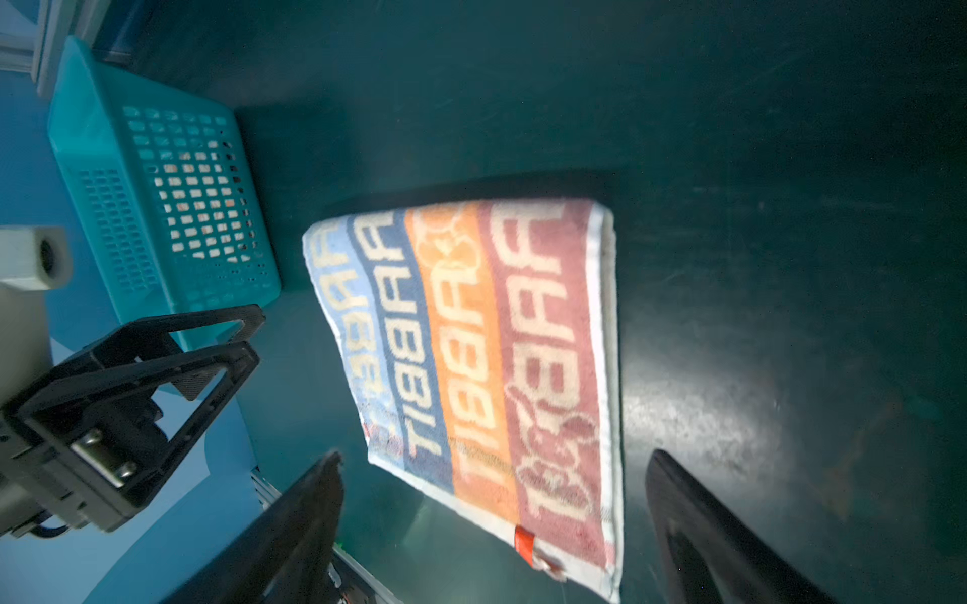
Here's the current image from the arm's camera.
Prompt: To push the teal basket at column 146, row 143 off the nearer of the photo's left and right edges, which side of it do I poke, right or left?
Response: Right

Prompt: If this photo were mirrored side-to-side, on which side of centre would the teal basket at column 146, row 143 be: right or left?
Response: Right

